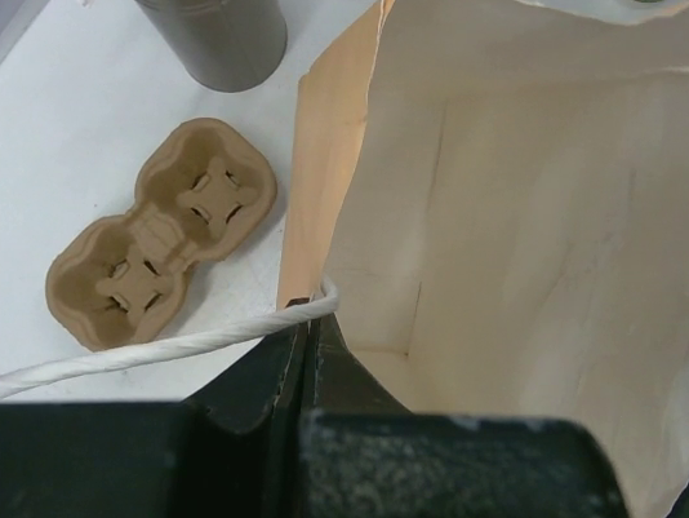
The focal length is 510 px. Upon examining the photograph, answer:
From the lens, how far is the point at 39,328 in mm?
465

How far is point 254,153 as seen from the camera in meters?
0.415

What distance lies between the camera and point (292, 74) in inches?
18.62

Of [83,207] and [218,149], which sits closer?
[218,149]

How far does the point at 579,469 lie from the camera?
0.103 feet

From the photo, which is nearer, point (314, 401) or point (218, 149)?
point (314, 401)

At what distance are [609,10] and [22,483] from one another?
22.22 inches

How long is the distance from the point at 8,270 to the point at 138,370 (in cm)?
16.0

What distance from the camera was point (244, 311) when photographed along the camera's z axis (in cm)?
46.1

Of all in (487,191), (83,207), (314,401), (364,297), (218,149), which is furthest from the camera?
(83,207)

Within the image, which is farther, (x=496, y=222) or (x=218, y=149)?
(x=218, y=149)

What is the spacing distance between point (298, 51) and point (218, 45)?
10.5cm

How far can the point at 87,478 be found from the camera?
3.0 centimetres

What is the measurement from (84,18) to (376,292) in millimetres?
444

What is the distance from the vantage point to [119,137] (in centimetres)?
47.4

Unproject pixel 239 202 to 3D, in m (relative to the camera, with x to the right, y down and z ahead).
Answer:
(-0.094, -0.051, 0.450)

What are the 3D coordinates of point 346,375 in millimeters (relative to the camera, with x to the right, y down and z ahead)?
(0, 21, 90)

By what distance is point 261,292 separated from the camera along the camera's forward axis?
461 millimetres

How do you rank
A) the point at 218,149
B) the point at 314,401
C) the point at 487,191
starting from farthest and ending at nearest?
the point at 218,149 > the point at 487,191 > the point at 314,401

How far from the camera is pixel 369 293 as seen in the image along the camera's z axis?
231 millimetres

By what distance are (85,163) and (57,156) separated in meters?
0.030

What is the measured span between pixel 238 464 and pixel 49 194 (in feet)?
1.680

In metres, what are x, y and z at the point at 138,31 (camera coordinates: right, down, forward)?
(-0.199, -0.220, 0.479)
